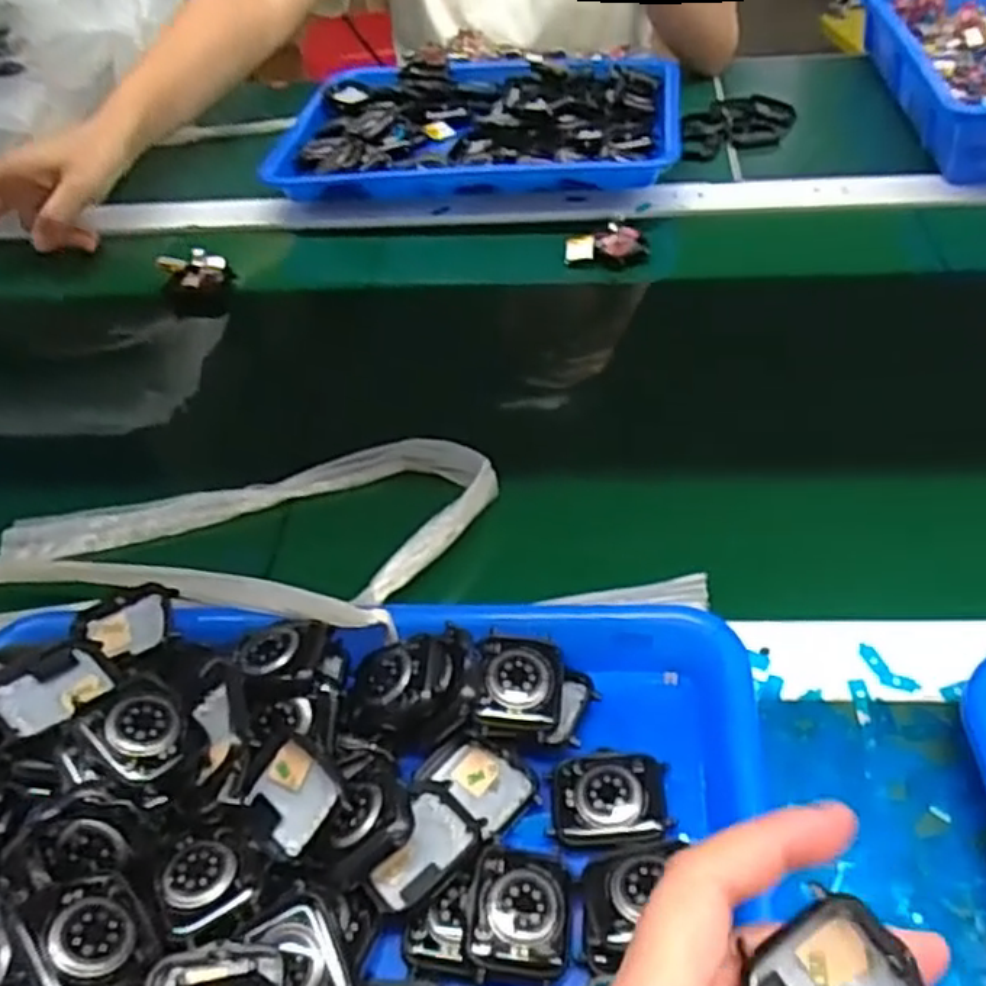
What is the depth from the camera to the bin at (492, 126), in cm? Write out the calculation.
Opposite edges: (271, 150), (681, 139)
Real size parallel to the image plane ≈ 36.3 cm
Size in the image = √((681 − 271)² + (150 − 139)²) = 410 px
Focal length ≈ 900 px
Distance = focal length × real size / size in the image = 900 × 36.3 / 410 = 79.7 cm
